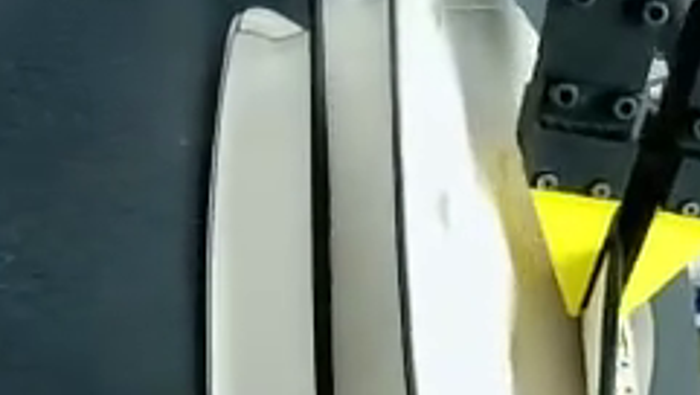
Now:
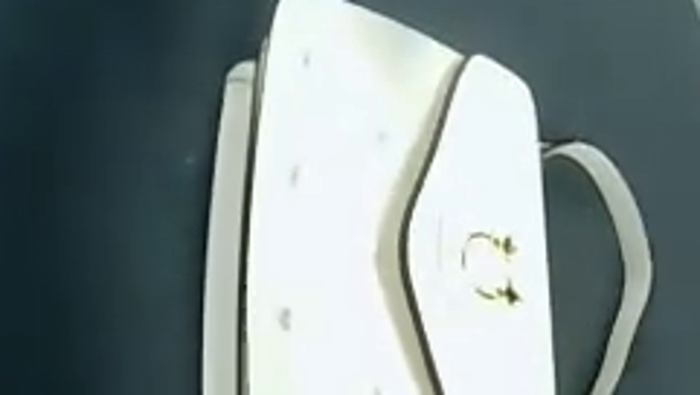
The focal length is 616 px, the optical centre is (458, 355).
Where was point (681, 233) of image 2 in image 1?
hidden
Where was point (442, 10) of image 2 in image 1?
hidden
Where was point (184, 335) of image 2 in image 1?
out of view
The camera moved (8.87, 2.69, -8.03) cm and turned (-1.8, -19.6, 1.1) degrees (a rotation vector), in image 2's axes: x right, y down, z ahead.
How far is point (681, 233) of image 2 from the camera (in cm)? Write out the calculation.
Same point in image 1: hidden, so can't triangulate
Depth by eye ≈ 39.8 cm
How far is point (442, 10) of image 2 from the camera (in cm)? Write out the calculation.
Same point in image 1: hidden, so can't triangulate
Depth by eye ≈ 30.8 cm
